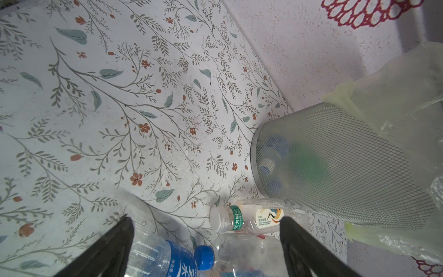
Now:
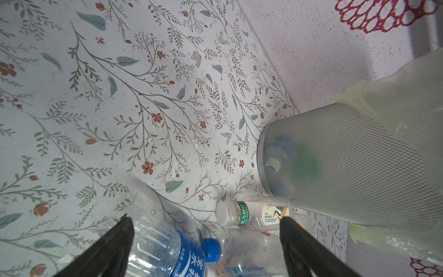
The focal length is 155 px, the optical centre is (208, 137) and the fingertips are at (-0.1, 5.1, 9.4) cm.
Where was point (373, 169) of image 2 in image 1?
[363, 168]
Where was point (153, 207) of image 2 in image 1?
[143, 218]
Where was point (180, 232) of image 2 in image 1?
[171, 243]
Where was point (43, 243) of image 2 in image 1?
[30, 264]
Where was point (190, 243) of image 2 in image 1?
[181, 253]
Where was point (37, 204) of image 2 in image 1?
[22, 225]
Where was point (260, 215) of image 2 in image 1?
[254, 219]
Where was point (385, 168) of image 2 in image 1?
[374, 167]
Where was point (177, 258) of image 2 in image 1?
[167, 270]
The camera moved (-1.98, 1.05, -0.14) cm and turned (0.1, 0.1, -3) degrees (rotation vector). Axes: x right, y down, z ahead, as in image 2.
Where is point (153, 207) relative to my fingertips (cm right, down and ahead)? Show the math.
Match in image 1: (143, 218)
Lens distortion: small, but non-square pixels can throw off triangulation
Depth ≈ 23.2 cm
Right of the camera ≈ -8.2 cm
Down from the camera ≈ 9.7 cm
From the fingertips = (right, down, depth) - fingertips = (-8.2, 9.7, 23.2) - (-0.1, 5.1, 9.4) = (-8.1, 4.6, 13.8) cm
Between the fingers? no
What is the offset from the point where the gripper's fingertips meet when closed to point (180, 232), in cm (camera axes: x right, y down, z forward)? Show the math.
Match in image 1: (171, 243)
Lens distortion: small
Corrected for the turn = (171, 243) rotated by (-0.1, -0.1, 3) degrees = (165, 241)
Disparity in x = 165 - 180 = -15 px
Pixels from centre = 165 - 208 = -43 px
Depth = (focal length × move right - pixels from centre × move ahead) / disparity = (155 × (-1.98) - (-43) × (-0.14)) / (-15) = (-306.9 - 6.02) / (-15) = -312.92 / (-15) = 20.9 cm
Right of the camera ≈ -3.7 cm
Down from the camera ≈ 12.0 cm
From the fingertips = (right, down, depth) - fingertips = (-3.7, 12.0, 20.9) - (-0.1, 5.1, 9.4) = (-3.6, 6.9, 11.5) cm
Between the fingers? no
